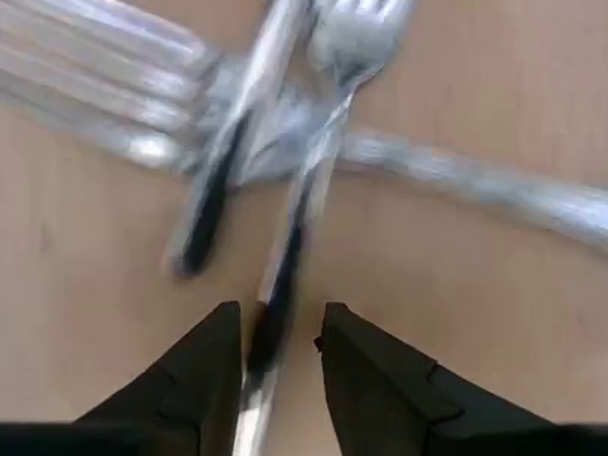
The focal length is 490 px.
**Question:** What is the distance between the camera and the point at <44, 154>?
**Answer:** Maybe 10.1 centimetres.

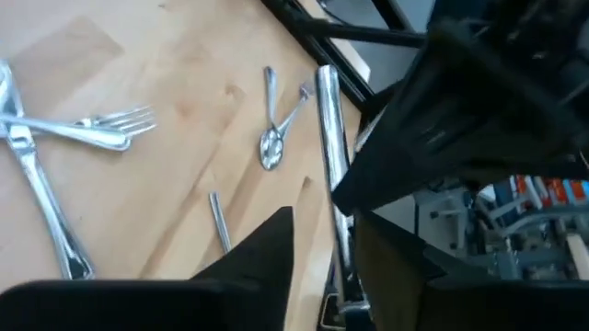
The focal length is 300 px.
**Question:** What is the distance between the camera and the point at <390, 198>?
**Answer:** Maybe 12.1 centimetres.

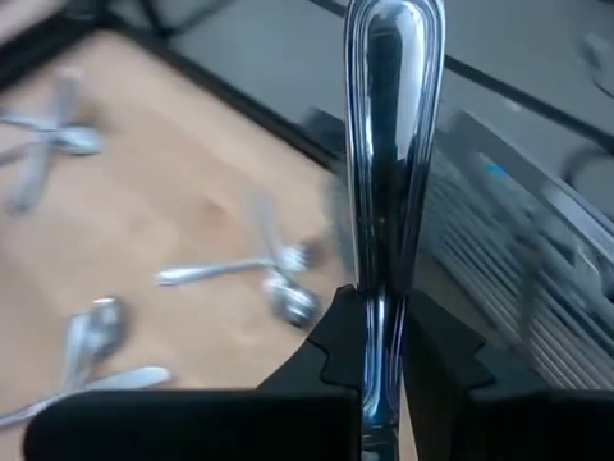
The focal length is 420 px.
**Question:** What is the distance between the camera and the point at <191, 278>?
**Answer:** Maybe 44.3 centimetres.

